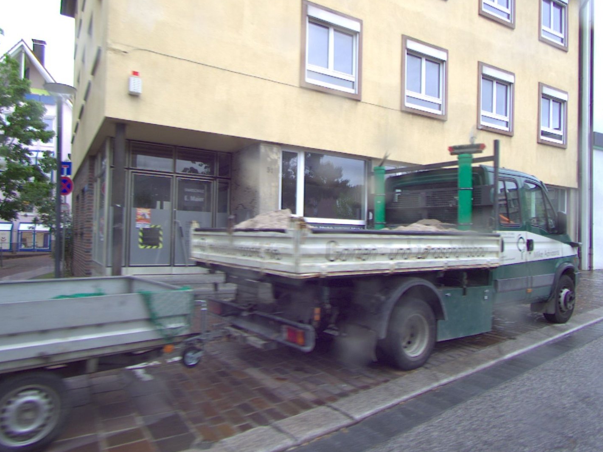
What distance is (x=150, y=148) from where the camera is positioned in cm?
1016

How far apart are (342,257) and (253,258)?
85 centimetres

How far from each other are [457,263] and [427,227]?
52 cm

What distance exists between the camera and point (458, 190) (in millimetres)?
5570

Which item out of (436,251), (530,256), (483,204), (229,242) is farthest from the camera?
(530,256)

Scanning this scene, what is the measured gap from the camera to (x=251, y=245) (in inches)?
156

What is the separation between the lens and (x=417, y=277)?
464 cm

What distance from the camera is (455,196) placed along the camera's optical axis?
5584mm

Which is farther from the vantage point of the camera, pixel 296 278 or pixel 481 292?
pixel 481 292

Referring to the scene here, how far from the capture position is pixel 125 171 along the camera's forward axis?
8784 millimetres

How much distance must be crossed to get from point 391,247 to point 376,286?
0.46 m

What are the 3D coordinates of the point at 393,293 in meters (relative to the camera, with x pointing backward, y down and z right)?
(-4.31, 0.66, 0.92)

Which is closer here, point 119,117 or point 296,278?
point 296,278

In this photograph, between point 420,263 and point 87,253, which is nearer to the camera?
point 420,263

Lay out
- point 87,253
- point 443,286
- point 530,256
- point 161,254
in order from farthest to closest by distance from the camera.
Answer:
1. point 87,253
2. point 161,254
3. point 530,256
4. point 443,286

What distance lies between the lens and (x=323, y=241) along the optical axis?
3.68 meters

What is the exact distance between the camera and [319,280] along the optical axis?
11.7ft

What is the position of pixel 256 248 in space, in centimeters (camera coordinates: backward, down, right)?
(-390, 20, -43)

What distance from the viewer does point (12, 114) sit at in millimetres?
21559

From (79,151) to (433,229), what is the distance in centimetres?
1067

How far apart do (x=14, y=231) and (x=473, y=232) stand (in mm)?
36495

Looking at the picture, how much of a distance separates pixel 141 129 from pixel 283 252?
5.74 m

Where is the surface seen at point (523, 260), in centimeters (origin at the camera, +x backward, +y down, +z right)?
(-611, 47, 310)
